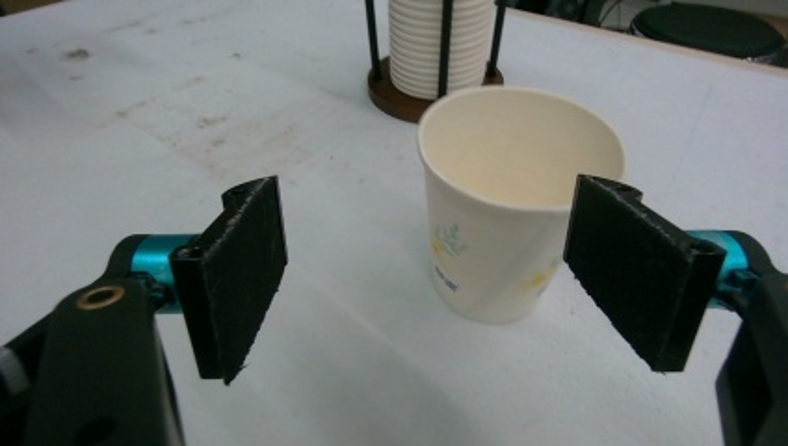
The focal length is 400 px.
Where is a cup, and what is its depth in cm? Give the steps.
Pixel: (510, 140)
Edges: (433, 277), (555, 97)
Size in pixels = √((555 − 433)² + (277 − 97)²) = 217 px
Actual size ≈ 9.0 cm
Depth = focal length × actual size ÷ size in pixels = 400 × 9.0 ÷ 217 = 16.6 cm
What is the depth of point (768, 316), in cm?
6.2
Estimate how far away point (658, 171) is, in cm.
25.0
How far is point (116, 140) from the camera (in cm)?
28.5
